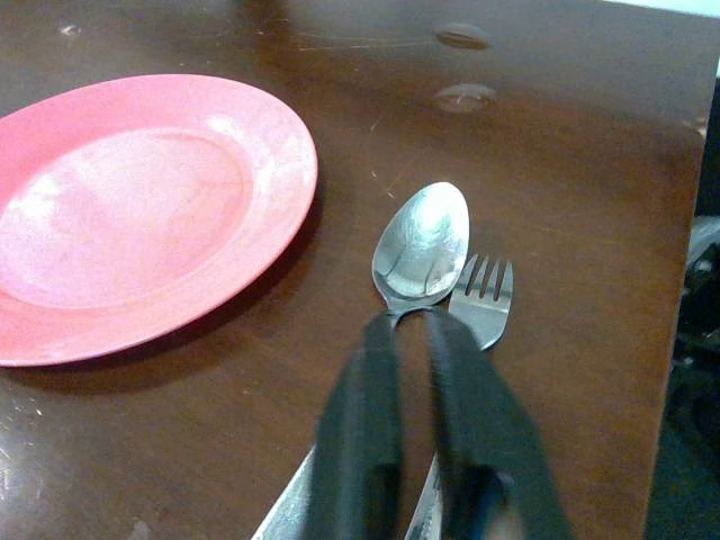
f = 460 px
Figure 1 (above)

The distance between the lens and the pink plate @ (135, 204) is 0.232 m.
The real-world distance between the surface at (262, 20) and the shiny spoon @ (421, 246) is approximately 0.285 m.
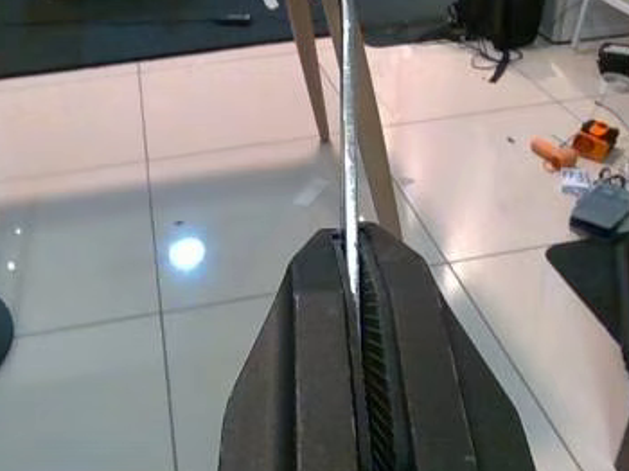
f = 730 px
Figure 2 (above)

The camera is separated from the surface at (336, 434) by 0.072 m.
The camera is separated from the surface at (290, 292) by 0.091 m.
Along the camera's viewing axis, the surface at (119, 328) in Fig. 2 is 1.233 m out.
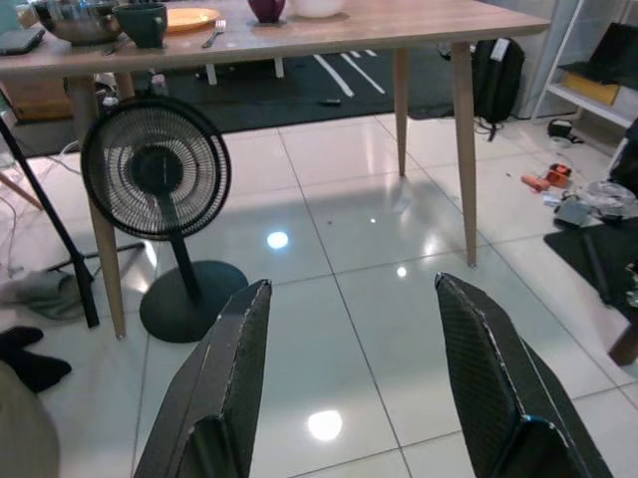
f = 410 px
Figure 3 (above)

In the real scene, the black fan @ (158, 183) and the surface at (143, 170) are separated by 0.040 m, point to point.
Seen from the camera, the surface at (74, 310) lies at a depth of 1.099 m.
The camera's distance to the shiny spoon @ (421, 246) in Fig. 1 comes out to 0.179 m.
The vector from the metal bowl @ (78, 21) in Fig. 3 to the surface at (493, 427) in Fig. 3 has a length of 0.909 m.
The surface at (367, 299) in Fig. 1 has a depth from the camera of 0.186 m.
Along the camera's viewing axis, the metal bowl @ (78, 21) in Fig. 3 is 0.724 m out.
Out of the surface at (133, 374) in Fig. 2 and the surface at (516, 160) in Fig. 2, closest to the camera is the surface at (133, 374) in Fig. 2.
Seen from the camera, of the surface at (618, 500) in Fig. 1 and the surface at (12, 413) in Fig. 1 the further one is the surface at (12, 413) in Fig. 1.
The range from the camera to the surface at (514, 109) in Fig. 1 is 0.274 m.
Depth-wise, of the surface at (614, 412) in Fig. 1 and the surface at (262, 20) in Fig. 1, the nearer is the surface at (614, 412) in Fig. 1.
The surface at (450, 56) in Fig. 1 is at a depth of 0.317 m.
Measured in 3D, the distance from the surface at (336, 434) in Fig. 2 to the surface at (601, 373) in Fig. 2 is 1.170 m.
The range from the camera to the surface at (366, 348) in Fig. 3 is 0.995 m.
